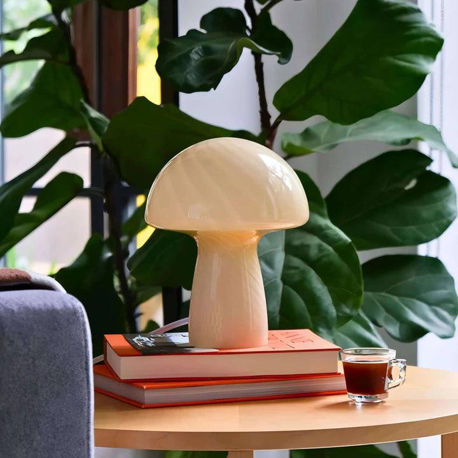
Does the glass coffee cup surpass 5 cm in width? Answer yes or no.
yes

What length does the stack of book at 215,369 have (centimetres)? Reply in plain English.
Based on the photo, the length of the stack of book at 215,369 is estimated at 31 cm.

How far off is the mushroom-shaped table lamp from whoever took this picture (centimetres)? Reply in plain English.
The mushroom-shaped table lamp lies at roughly 138 cm from the camera.

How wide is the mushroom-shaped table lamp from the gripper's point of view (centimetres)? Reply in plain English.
The mushroom-shaped table lamp measures 20 cm across.

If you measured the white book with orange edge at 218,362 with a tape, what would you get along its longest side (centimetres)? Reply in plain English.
The actual length of the white book with orange edge at 218,362 is close to 29 cm.

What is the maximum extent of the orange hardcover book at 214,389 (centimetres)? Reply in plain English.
The maximum extent of the orange hardcover book at 214,389 is roughly 32 cm.

